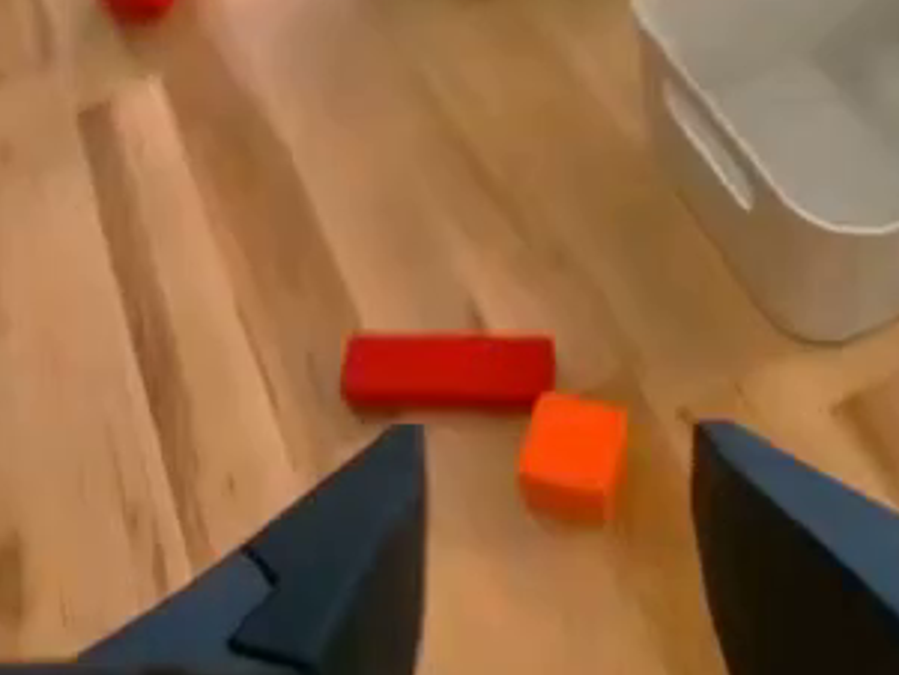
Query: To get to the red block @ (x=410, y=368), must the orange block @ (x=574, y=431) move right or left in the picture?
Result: Left
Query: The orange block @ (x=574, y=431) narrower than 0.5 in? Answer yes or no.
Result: No
